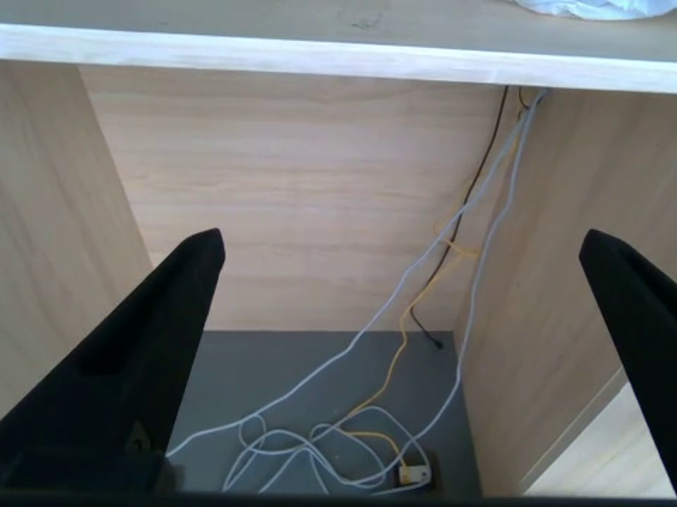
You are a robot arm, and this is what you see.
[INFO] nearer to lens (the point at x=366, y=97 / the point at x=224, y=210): the point at x=366, y=97
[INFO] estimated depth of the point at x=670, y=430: 8.9 centimeters
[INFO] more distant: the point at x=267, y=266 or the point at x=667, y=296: the point at x=267, y=266
